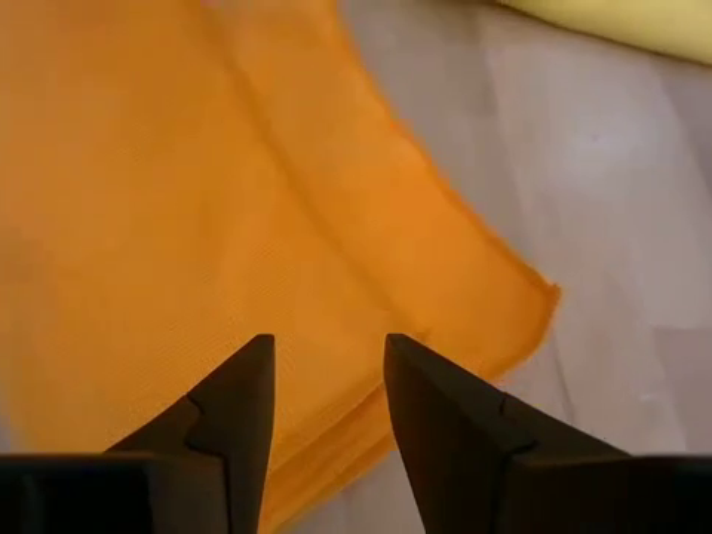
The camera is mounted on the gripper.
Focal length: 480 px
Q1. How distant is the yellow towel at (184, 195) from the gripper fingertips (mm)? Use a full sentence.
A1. The gap between the jaw tips and the yellow towel at (184, 195) is about 102 millimeters.

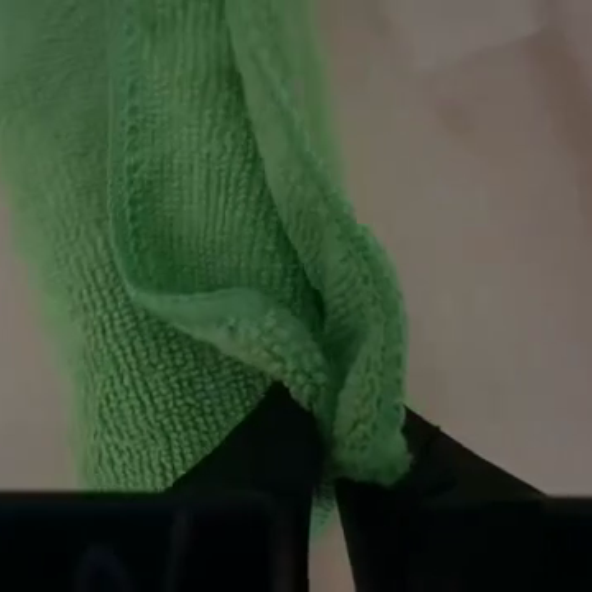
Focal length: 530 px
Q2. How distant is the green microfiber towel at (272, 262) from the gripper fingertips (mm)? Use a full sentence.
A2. The gap between the jaw tips and the green microfiber towel is about 31 millimeters.

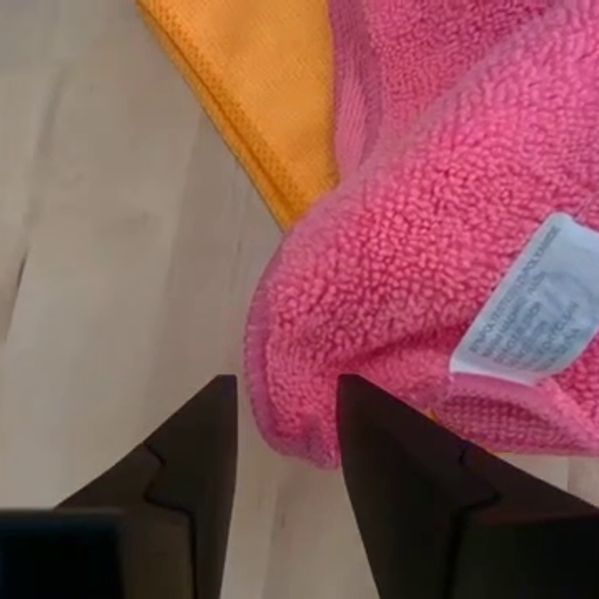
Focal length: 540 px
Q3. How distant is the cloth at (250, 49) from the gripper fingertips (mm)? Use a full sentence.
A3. The gap between the jaw tips and the cloth at (250, 49) is about 133 millimeters.

